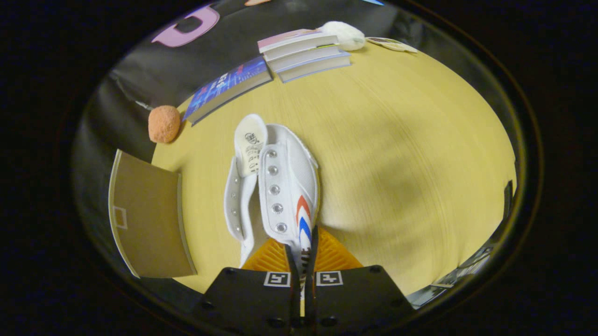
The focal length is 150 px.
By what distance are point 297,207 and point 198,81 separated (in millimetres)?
787

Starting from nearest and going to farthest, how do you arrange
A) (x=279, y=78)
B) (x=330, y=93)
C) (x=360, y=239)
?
(x=360, y=239)
(x=330, y=93)
(x=279, y=78)

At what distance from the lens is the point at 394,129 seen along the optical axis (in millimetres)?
169

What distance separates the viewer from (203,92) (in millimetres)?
320

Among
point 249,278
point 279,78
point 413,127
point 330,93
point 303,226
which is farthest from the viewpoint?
point 279,78

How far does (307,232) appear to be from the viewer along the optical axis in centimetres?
11.4

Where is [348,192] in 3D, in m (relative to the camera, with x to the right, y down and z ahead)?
(0.050, 0.023, 0.162)

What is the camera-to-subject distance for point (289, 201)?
126 mm

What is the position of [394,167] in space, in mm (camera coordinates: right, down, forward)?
(105, -9, 154)

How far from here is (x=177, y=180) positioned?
254 mm

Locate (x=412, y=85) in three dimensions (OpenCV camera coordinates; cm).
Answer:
(20.5, -19.0, 18.1)

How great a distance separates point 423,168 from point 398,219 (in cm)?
7.6

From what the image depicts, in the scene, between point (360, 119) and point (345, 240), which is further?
point (360, 119)

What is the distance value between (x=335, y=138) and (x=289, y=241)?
0.147m

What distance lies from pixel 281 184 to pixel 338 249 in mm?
78

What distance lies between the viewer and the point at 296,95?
0.783 ft

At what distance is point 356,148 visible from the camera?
0.175 meters

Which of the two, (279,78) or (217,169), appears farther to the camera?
(279,78)

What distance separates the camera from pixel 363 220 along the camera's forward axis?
0.147m

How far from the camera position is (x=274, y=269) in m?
0.080

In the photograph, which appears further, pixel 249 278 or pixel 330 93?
pixel 330 93

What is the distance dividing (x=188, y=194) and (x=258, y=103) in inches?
9.91

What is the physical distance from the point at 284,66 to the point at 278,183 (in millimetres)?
279
